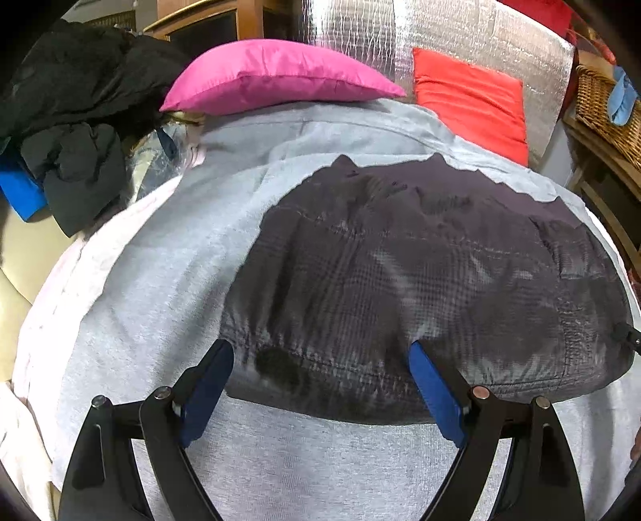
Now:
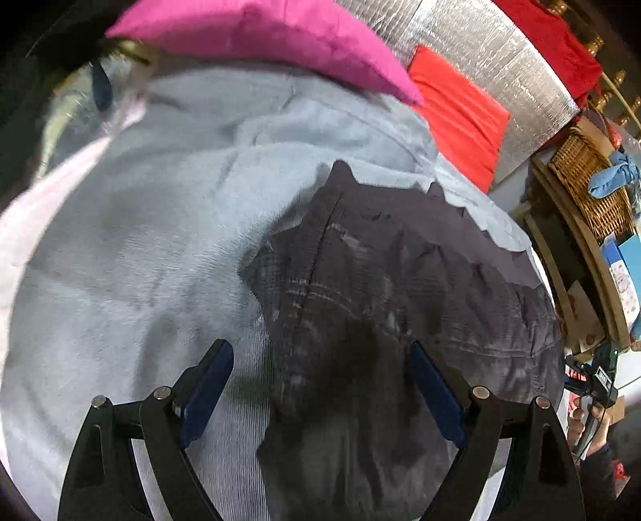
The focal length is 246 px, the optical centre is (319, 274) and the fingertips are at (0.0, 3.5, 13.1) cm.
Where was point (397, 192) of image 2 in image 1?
[395, 166]
